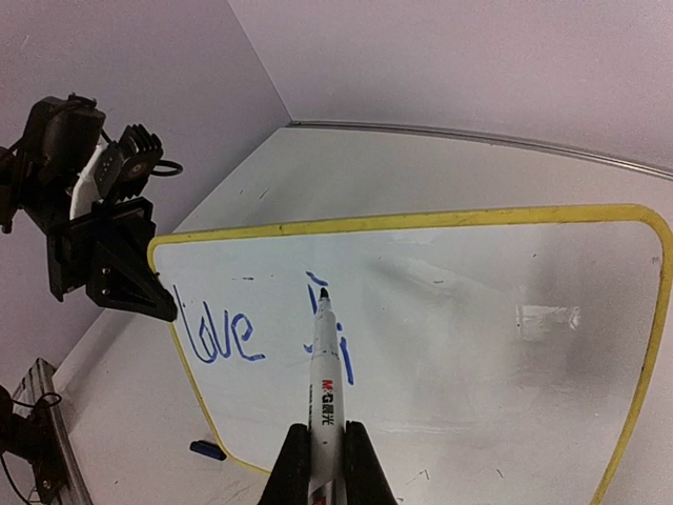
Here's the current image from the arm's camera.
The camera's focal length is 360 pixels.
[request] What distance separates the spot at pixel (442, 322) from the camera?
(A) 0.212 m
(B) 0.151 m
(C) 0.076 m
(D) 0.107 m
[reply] B
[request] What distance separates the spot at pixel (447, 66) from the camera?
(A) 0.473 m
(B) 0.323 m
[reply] A
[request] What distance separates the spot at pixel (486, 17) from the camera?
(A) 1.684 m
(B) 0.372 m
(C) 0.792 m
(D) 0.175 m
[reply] B
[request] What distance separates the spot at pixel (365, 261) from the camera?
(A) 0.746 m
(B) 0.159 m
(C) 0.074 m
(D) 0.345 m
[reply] B
